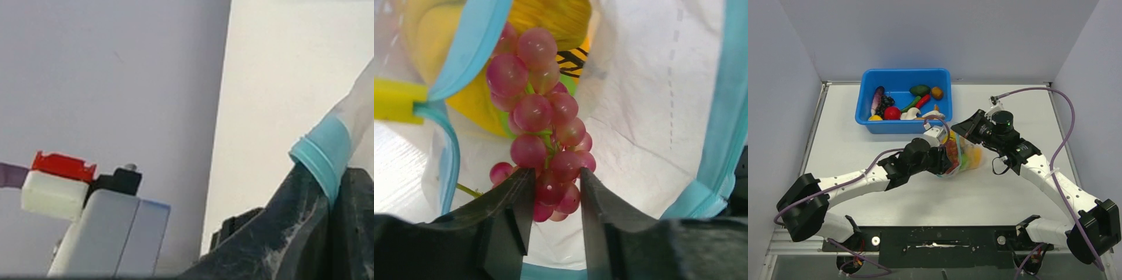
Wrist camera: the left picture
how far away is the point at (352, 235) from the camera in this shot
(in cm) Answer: around 9.7 cm
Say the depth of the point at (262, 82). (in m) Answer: around 0.680 m
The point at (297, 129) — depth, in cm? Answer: around 60.8 cm
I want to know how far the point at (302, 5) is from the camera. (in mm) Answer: around 607 mm
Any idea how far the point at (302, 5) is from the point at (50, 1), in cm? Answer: around 29.7 cm
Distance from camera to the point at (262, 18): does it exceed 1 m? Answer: no
